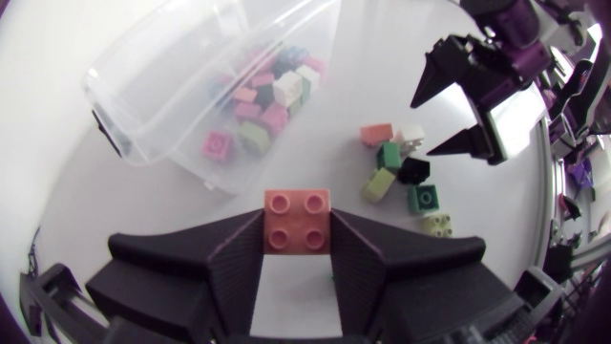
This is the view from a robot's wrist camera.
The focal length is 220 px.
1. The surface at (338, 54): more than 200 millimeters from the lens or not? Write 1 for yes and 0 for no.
1
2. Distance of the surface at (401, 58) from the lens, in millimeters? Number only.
351
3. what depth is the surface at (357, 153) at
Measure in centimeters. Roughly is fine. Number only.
27
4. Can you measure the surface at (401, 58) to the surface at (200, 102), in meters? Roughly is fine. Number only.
0.39
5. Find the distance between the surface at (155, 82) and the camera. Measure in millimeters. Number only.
215
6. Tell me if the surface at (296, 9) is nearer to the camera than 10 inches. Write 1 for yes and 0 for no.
1
